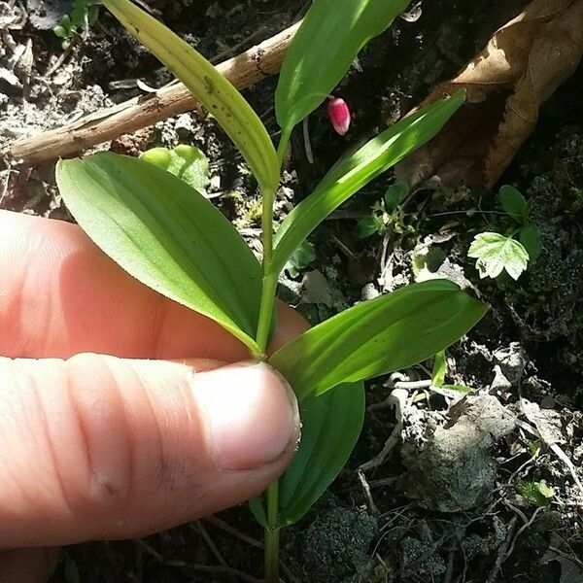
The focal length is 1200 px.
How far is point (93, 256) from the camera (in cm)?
25.8
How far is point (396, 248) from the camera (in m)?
0.287
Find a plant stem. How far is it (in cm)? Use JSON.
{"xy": [272, 534], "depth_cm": 24.9}
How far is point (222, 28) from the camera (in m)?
0.315
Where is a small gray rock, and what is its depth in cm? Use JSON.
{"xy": [457, 457], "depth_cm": 26.3}
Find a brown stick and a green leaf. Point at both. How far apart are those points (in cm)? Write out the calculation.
Brown stick: pixel (149, 107), depth ≈ 29.0 cm
Green leaf: pixel (378, 336), depth ≈ 22.3 cm
Difference across the image ≈ 7.3 cm
Depth difference = 29.0 - 22.3 = 6.7 cm
Straight-line distance = sqrt(difference across the image^2 + depth difference^2) = sqrt(7.3^2 + 6.7^2) = 9.9 cm
